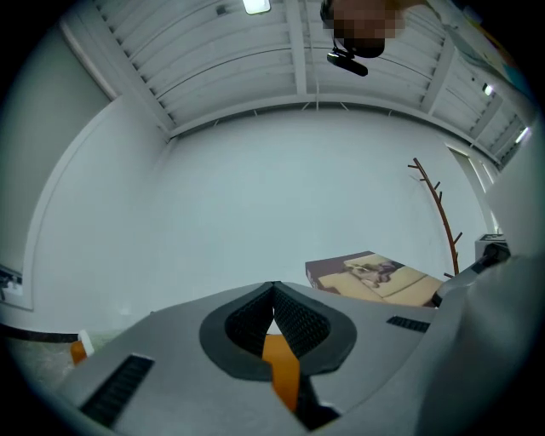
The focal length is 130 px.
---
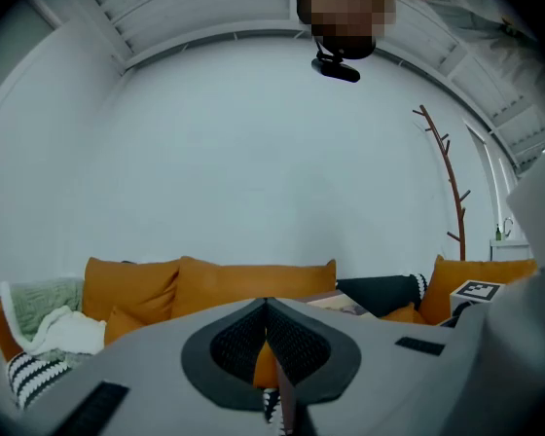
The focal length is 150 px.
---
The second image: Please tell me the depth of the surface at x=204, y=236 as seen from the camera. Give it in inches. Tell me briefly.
Looks like 24.5 in.
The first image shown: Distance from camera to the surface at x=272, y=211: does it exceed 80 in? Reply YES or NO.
NO
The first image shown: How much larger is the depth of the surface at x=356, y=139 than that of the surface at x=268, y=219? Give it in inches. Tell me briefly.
The surface at x=356, y=139 is 5.8 in farther back.
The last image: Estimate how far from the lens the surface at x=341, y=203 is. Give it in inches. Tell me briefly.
It's 25.6 in away.
